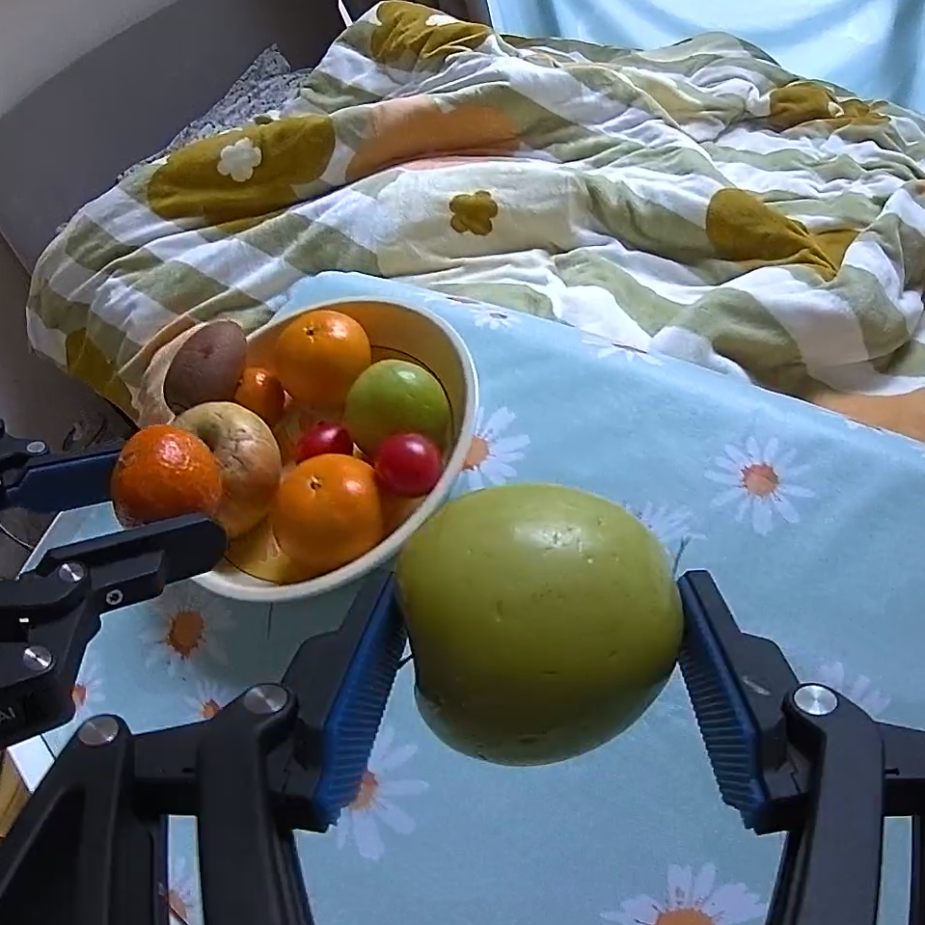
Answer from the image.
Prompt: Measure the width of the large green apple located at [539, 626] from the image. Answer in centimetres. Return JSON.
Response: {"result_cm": 5}

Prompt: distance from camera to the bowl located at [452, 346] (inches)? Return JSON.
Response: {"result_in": 12}

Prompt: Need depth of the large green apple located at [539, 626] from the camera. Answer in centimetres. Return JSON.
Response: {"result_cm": 9}

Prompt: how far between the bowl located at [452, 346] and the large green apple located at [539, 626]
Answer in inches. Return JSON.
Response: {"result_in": 10}

